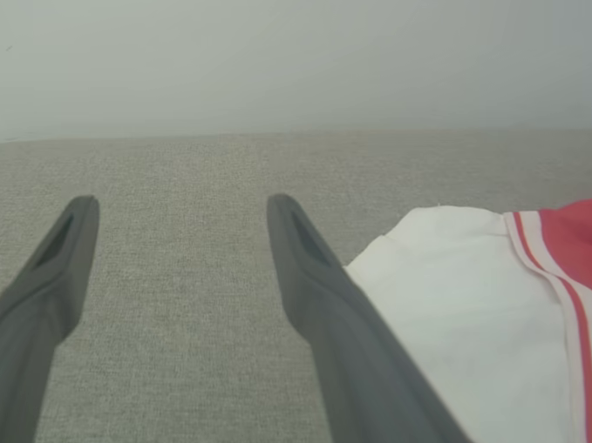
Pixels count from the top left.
how much further back is the point at [221, 65] compared to the point at [195, 145]
(Unit: millimetres) Answer in JSON.
=> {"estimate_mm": 168}
Could you estimate how far the point at [554, 68] is from the camera (millimetres)? Answer in JSON.
=> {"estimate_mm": 631}
Estimate, in the real 3D scene, the distance from the point at [554, 68] to the point at [195, 145]. (Unit: millimetres) Answer in JSON.
=> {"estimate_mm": 518}
What is the depth value of the point at [61, 199] (millimetres)? Answer in JSON.
=> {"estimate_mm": 297}
What depth does the camera see the point at [282, 343] at (millimetres)? Answer in JSON.
=> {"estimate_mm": 218}
I'd like the distance from the camera to the point at [65, 366]. (Unit: millimetres) Answer in JSON.
=> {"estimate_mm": 194}
